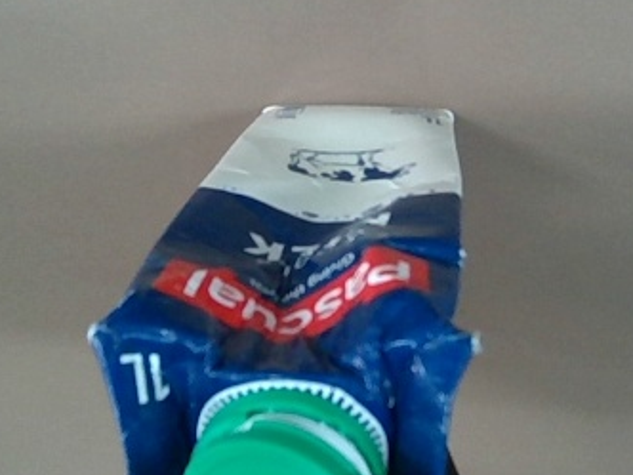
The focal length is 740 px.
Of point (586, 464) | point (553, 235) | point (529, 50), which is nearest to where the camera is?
point (529, 50)

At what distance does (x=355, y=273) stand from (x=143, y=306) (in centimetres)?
3.7

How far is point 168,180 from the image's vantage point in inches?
12.10

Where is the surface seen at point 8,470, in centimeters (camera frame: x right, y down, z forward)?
(-14.7, 11.1, 36.8)

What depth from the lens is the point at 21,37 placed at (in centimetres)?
29.3

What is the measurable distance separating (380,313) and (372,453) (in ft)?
0.07

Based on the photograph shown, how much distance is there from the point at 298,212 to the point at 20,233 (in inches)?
7.73

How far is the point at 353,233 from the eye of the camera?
151mm

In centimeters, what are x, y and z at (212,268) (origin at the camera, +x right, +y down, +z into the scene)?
(-1.9, 0.5, 13.6)

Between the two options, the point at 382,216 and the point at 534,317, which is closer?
the point at 382,216

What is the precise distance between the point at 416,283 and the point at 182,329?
3.9 centimetres

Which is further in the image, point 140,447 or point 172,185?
point 172,185

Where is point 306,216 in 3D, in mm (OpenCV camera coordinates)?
(-2, -5, 170)

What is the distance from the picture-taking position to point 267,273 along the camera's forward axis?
142 mm

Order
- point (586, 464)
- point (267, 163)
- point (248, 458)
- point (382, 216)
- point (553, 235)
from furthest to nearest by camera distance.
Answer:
point (586, 464), point (553, 235), point (267, 163), point (382, 216), point (248, 458)

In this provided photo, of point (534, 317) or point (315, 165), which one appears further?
point (534, 317)

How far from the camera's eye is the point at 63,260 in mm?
326

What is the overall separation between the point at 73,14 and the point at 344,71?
108 mm

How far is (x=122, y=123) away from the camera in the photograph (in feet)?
0.99

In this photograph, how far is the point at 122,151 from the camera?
0.30m

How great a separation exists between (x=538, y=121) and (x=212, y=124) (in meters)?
0.13

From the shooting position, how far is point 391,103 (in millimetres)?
285

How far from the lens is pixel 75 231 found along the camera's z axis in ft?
1.05
